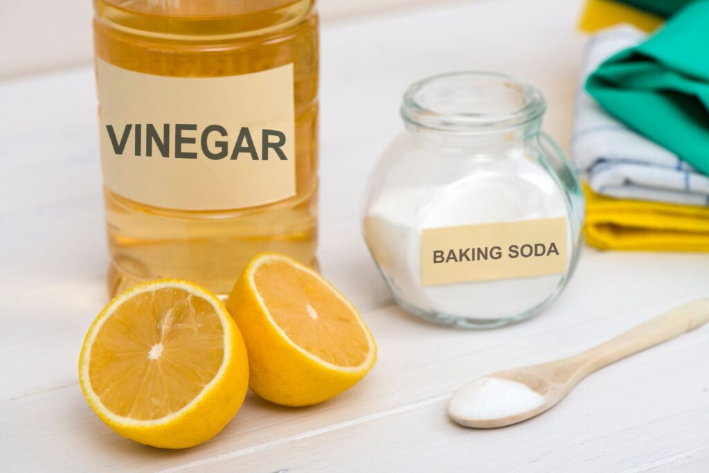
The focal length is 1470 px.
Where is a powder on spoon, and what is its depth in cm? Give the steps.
Pixel: (492, 401)
Endpoints: (448, 406), (543, 396)
Size in pixels = √((543 - 448)² + (406 - 396)²) = 96 px
Actual size ≈ 3.8 cm
Depth = focal length × actual size / size in pixels = 1470 × 3.8 / 96 = 58.2 cm
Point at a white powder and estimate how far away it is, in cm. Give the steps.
Pixel: (456, 210)
Endpoints: (374, 256), (566, 215)
Size in pixels = √((566 - 374)² + (256 - 215)²) = 196 px
Actual size ≈ 8.4 cm
Depth = focal length × actual size / size in pixels = 1470 × 8.4 / 196 = 63.0 cm
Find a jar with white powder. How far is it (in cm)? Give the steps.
Pixel: (474, 204)
Endpoints: (468, 72), (478, 325)
Size in pixels = √((478 - 468)² + (325 - 72)²) = 253 px
Actual size ≈ 10.8 cm
Depth = focal length × actual size / size in pixels = 1470 × 10.8 / 253 = 62.8 cm
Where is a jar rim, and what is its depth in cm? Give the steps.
Pixel: (471, 102)
Endpoints: (402, 104), (543, 100)
Size in pixels = √((543 - 402)² + (104 - 100)²) = 141 px
Actual size ≈ 6.2 cm
Depth = focal length × actual size / size in pixels = 1470 × 6.2 / 141 = 64.6 cm
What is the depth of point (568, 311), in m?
0.656
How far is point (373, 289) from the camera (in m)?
0.676
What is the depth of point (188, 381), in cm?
54.9
